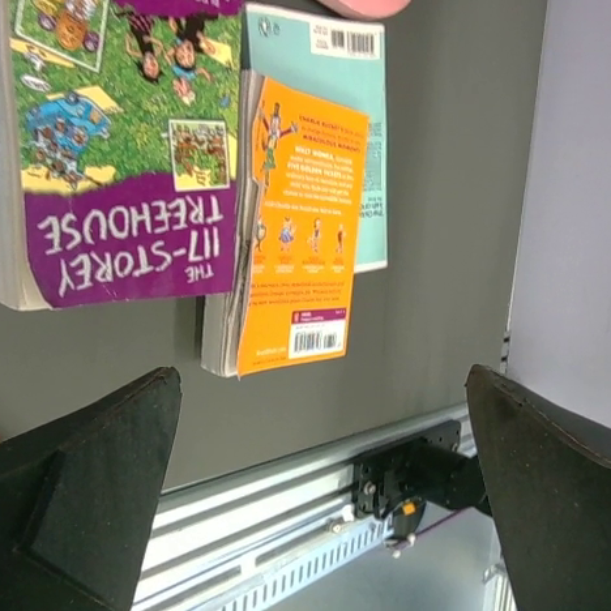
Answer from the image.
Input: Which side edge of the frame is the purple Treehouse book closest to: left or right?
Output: left
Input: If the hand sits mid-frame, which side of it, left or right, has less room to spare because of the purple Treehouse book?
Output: left
